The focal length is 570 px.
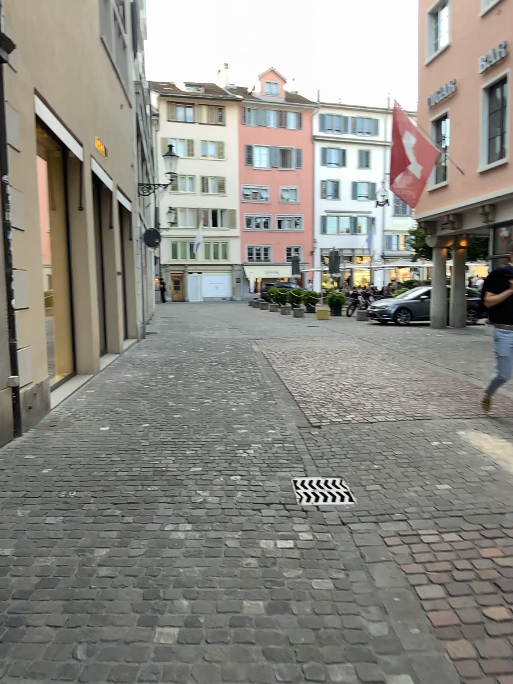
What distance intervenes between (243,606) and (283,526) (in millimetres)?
865

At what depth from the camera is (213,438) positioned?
4957mm

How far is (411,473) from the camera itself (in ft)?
13.4

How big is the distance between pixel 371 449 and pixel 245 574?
2.25 m

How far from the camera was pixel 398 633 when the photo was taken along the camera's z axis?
2.23m

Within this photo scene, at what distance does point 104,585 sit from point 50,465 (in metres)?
1.88

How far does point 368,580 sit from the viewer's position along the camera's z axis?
2.64 metres

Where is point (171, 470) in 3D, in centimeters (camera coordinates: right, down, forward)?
(-61, 98, 411)

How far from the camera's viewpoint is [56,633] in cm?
219

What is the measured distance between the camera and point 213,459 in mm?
4395

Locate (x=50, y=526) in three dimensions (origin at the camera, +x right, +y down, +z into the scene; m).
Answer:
(-1.13, 1.06, 3.14)

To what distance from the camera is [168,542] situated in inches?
117

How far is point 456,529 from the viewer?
3137 millimetres

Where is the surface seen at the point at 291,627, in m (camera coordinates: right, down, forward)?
(0.14, 1.16, 2.26)

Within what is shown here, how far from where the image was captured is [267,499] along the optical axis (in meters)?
3.62
